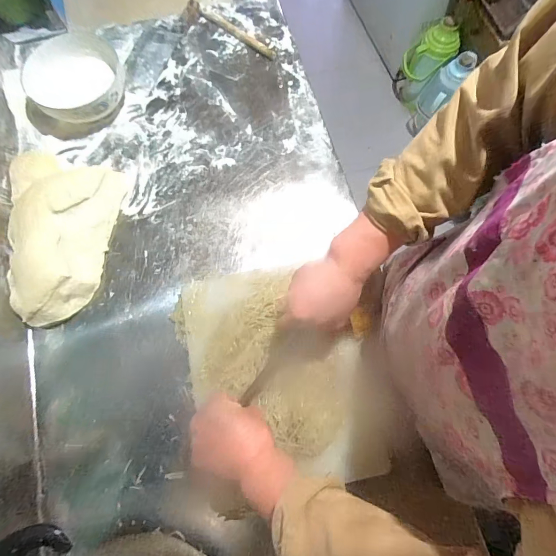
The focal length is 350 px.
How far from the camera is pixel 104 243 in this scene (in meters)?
0.63

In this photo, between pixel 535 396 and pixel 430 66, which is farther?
pixel 430 66

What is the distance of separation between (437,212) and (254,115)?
0.48 metres

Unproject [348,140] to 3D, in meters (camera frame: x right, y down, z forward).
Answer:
(0.389, -0.761, 1.927)

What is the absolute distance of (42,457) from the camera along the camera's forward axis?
0.52 metres

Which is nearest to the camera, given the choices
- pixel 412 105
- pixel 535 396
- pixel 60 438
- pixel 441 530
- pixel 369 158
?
pixel 535 396

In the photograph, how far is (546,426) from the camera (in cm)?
21.2

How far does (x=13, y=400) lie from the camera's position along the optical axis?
1.759 ft

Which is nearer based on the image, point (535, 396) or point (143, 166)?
point (535, 396)

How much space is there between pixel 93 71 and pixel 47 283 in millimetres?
476

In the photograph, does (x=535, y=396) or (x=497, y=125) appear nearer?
(x=535, y=396)

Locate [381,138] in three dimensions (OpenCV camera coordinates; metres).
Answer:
(0.560, -0.753, 1.881)

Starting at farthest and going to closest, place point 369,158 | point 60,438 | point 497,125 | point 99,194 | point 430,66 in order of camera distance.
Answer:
point 369,158, point 430,66, point 99,194, point 60,438, point 497,125

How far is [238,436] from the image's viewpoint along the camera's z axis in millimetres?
403

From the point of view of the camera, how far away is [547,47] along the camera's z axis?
25.8 centimetres

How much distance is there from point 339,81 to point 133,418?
5.911 feet

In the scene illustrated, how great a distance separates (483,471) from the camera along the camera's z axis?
29.7cm

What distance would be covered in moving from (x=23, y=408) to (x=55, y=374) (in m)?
0.06

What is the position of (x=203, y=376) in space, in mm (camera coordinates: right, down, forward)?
(-116, 154, 544)

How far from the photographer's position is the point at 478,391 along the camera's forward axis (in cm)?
26.7

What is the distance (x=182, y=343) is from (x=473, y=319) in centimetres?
45.1

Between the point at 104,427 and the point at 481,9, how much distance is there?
1.73 m

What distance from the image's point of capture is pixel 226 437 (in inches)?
15.86
